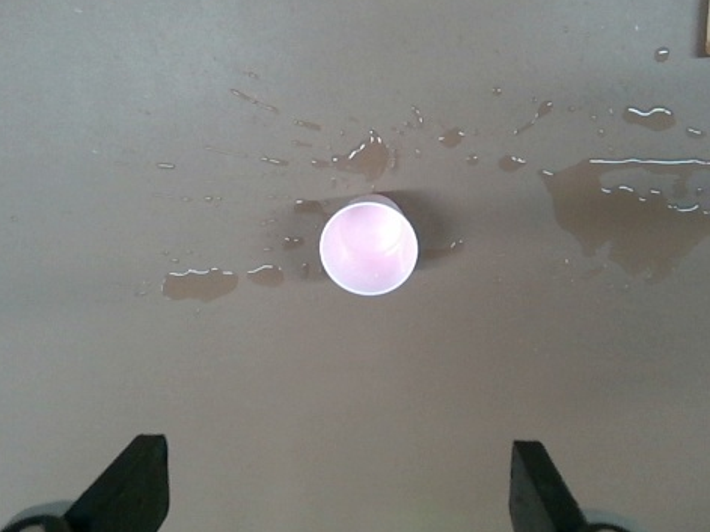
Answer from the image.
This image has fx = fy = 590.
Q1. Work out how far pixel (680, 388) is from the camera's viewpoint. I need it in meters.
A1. Roughly 0.585 meters.

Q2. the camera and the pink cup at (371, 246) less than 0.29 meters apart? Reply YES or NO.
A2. NO.

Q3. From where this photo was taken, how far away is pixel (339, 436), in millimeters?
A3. Roughly 617 millimeters.

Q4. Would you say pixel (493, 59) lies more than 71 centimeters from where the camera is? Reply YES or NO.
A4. NO.

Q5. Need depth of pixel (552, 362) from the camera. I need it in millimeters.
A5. Roughly 581 millimeters.

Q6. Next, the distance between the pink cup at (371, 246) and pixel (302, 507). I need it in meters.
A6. Roughly 0.327 meters.

